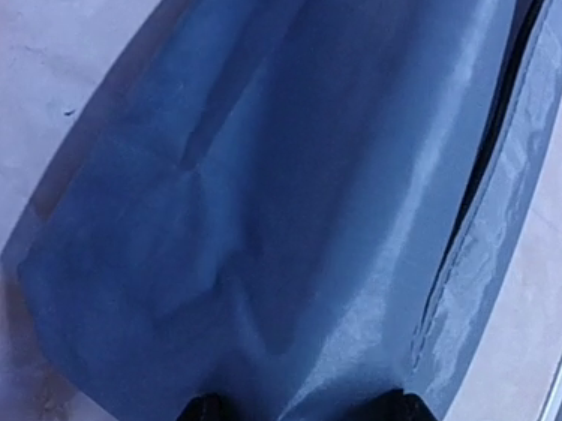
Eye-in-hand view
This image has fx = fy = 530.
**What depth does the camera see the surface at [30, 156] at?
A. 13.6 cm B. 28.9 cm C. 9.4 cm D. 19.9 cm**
A

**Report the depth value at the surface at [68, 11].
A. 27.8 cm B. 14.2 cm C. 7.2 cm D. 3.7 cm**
B

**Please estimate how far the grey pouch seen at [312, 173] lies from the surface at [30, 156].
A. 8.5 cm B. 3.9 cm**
A

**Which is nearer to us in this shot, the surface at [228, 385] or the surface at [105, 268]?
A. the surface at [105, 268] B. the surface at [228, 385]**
B

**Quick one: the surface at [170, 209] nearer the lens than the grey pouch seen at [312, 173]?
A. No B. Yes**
A

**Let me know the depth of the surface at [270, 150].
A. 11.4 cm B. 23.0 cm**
A

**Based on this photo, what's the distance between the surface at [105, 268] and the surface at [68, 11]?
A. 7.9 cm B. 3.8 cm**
A

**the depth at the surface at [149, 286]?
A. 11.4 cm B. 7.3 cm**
A

